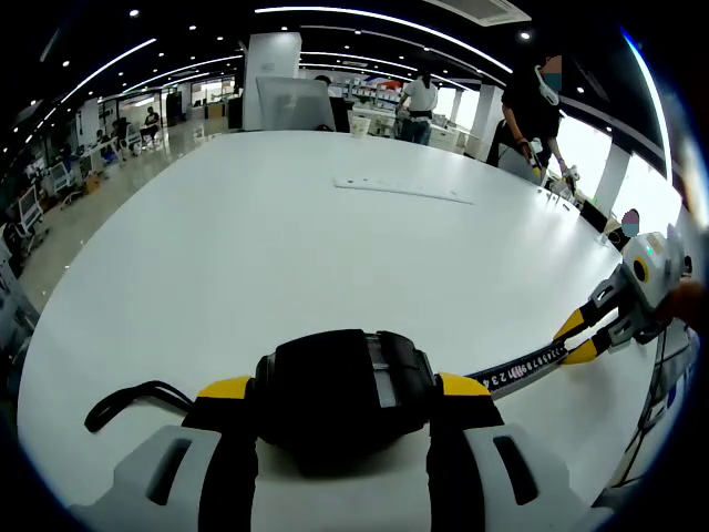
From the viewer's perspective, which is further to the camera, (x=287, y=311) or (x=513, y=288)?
(x=513, y=288)

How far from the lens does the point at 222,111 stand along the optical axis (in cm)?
405.5

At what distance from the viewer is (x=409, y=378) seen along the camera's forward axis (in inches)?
3.13

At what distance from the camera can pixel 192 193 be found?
0.339 meters

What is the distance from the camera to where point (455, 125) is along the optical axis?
4.945 m

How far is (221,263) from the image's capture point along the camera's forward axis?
0.224 metres

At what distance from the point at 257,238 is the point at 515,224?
51.8cm

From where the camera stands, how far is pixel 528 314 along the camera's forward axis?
0.225m

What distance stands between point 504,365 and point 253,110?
5518mm

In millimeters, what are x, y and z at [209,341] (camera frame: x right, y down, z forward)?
(-113, 57, 158)

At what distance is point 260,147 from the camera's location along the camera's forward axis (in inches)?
22.73

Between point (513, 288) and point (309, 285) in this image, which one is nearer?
point (309, 285)

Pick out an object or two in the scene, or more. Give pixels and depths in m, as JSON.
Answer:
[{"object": "case", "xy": [342, 388], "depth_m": 0.071}]

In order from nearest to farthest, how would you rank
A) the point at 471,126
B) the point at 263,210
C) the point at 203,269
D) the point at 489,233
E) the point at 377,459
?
the point at 377,459
the point at 203,269
the point at 263,210
the point at 489,233
the point at 471,126

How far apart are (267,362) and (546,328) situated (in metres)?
0.307

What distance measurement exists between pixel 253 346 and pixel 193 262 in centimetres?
13.3

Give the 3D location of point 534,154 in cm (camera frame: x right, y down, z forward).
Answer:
(104.1, -65.6, 89.1)

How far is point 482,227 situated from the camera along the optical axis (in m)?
0.373
